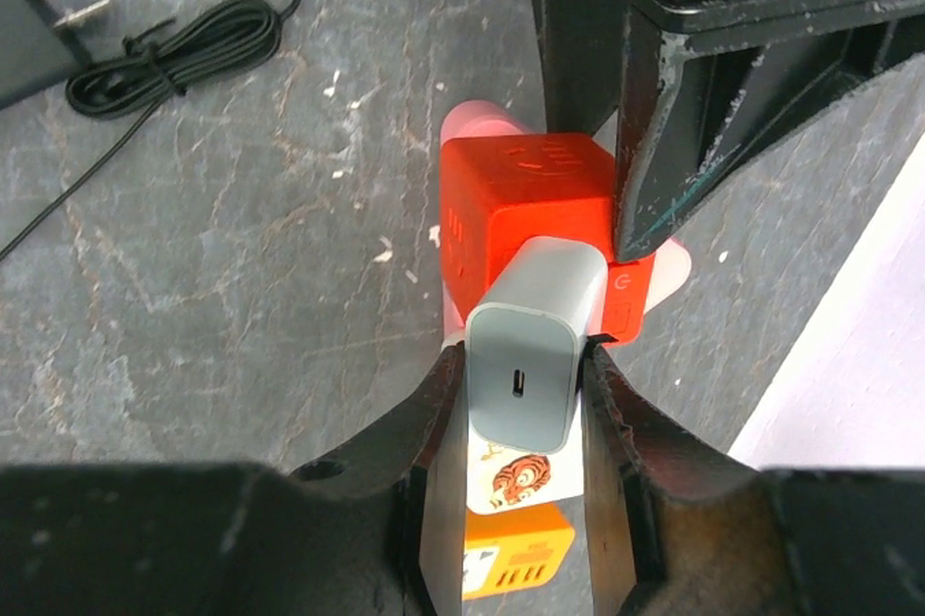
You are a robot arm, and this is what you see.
Calling sorted(objects, key=lambda o: o.y) on pixel coordinates with y pointing down, which is first, the red cube socket at pixel (526,185) or the plug at pixel (19,48)?
(a) the plug
(b) the red cube socket
Answer: (a)
To stop the plug at pixel (19,48) from being pushed sideways into the red cube socket at pixel (526,185), which side of the plug at pixel (19,48) should a stopper go on, left or right, as the camera sees it?
(a) left
(b) right
Answer: (b)
From the camera's view, can you rule out the red cube socket at pixel (526,185) being to the left of the plug at pixel (19,48)?
(a) no
(b) yes
Answer: (b)
Cropping in from just one edge, from which edge, top or bottom, would the plug at pixel (19,48) survive longer than the red cube socket at pixel (526,185)?
(a) top
(b) bottom
Answer: (b)
